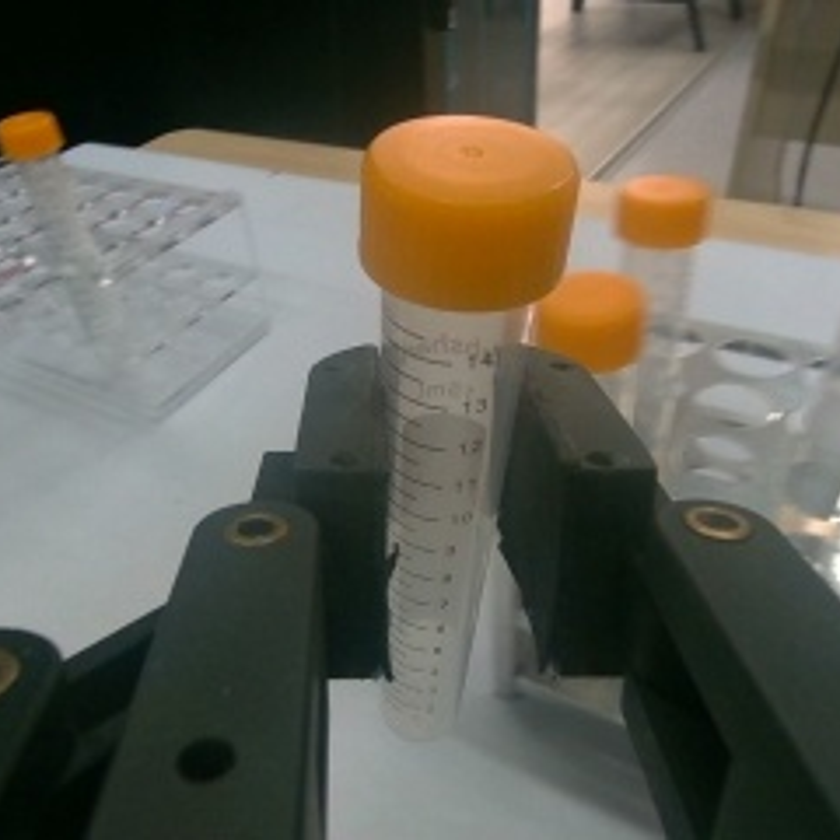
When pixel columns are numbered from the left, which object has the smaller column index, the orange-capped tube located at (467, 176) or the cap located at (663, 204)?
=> the orange-capped tube
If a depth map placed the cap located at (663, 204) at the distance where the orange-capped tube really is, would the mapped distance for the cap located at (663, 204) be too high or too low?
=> too low
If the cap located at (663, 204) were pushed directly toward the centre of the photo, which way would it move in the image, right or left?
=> left
